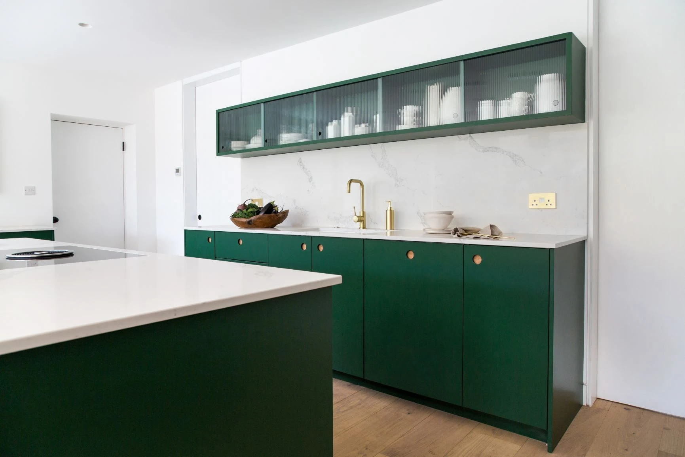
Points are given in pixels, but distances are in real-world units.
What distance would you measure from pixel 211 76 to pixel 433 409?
3719mm

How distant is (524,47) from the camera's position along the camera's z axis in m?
2.31

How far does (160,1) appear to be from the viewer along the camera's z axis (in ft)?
9.93

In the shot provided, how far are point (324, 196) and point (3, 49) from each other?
3005mm

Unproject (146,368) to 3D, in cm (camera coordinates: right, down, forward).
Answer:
(-39, 28, 95)

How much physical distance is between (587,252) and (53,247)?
104 inches

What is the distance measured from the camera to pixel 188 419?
1.02 meters

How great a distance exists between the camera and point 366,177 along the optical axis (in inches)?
128

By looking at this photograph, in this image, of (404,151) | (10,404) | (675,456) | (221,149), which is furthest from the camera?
(221,149)

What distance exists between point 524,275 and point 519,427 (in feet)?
2.26

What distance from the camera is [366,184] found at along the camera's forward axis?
3.27 m

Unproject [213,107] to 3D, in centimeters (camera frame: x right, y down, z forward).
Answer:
(-132, -123, 484)

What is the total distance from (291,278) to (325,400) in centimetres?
36

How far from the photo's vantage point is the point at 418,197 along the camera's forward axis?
3000mm

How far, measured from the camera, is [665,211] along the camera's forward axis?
2.28 meters

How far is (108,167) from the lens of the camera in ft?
17.2

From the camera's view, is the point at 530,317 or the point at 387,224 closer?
the point at 530,317

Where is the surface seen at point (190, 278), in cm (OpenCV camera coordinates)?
(-42, 14, 133)

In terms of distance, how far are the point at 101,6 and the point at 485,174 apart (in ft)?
8.84

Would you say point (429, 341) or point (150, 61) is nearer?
point (429, 341)

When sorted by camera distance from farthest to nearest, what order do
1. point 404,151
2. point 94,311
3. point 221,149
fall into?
point 221,149, point 404,151, point 94,311

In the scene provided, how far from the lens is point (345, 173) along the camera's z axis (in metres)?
3.39

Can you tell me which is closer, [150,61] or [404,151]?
[404,151]
